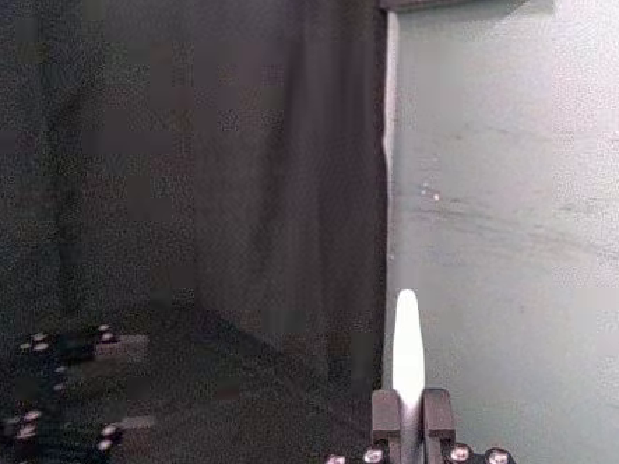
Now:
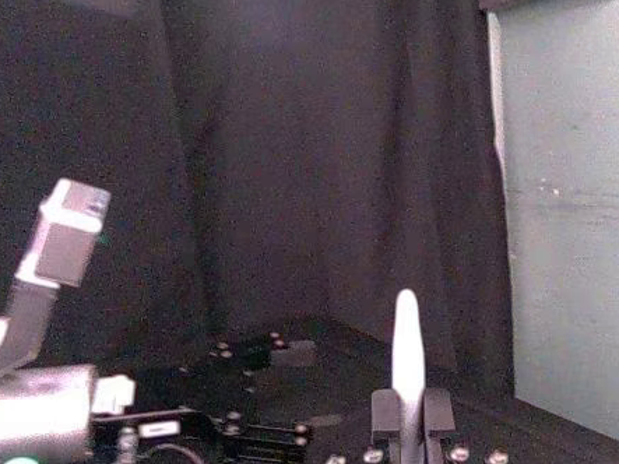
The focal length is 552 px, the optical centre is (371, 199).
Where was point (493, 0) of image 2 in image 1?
[394, 0]
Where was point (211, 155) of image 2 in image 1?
[79, 124]
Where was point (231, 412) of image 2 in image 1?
[29, 412]
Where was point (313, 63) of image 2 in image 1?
[203, 40]
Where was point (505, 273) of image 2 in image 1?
[381, 272]
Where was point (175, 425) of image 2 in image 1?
out of view
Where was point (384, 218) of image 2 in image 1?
[265, 208]
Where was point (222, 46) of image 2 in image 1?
[101, 9]
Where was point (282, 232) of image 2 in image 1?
[154, 213]
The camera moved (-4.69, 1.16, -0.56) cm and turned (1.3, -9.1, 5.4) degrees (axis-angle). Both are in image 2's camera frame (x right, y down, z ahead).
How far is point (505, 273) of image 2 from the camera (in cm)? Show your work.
Same point in image 1: (381, 272)
Lens distortion: small
Without the rotation = (381, 272) rotated by (-1.3, 9.1, -5.4) degrees = (477, 281)
Disparity in x = 477 − 505 = -28 px
Pixels from centre = 477 − 371 = 106 px
Depth = (focal length × move right − pixels from centre × move ahead) ÷ disparity = (552 × (-4.69) − 106 × (-0.56)) ÷ (-28) = (-2588.88 − (-59.36)) ÷ (-28) = -2529.52 ÷ (-28) = 90.3 cm
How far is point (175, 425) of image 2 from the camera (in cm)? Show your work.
Same point in image 1: out of view, so can't triangulate
Depth by eye ≈ 34.2 cm
